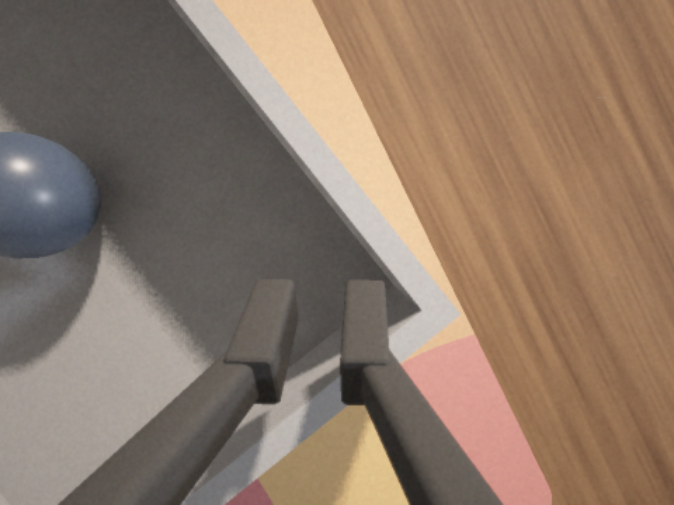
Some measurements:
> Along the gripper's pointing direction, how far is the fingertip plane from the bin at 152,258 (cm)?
I'd say 5.6 cm.
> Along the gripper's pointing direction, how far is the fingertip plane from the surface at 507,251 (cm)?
I'd say 6.6 cm.
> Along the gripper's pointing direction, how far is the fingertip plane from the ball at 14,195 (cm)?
I'd say 3.3 cm.
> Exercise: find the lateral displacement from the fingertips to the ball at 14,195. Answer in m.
For the ball at 14,195: 0.094 m to the left.
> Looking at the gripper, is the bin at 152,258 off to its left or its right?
Left, judging by the image.
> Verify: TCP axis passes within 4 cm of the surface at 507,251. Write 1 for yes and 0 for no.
0
